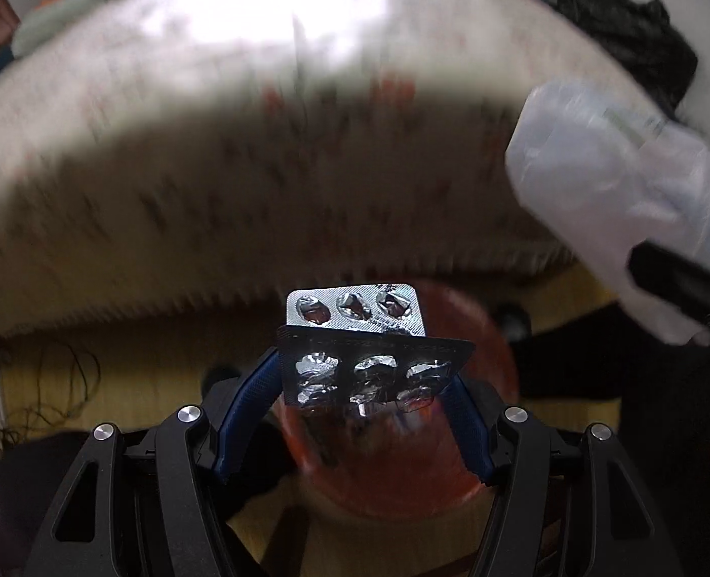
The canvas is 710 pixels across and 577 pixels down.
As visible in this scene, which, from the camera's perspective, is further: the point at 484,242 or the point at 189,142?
the point at 484,242

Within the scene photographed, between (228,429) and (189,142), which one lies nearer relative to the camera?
(228,429)

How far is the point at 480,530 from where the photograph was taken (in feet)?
1.674

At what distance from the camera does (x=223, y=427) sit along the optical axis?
7.3cm

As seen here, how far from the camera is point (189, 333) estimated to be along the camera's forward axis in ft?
2.083

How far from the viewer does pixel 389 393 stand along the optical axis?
0.103 m

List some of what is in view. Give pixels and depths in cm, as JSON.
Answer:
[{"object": "red bin", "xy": [405, 455], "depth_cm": 38.6}, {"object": "empty pill packs", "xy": [369, 349], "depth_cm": 9.0}, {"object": "yellow floor", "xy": [106, 386], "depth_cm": 55.9}]

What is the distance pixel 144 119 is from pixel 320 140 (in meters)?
0.118

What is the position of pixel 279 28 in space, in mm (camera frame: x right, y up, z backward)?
(-57, 196, -169)

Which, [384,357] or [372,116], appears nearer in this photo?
[384,357]

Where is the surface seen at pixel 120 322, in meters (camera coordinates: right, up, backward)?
(-0.588, -0.092, -0.620)

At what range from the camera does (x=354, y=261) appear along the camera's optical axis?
0.324m

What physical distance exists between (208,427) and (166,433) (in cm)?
1.3

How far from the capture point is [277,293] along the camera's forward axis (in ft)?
1.151

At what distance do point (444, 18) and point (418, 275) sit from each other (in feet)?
1.013

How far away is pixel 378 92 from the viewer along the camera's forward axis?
0.158 meters

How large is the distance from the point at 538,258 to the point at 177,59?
0.435m

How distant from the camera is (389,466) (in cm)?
37.2
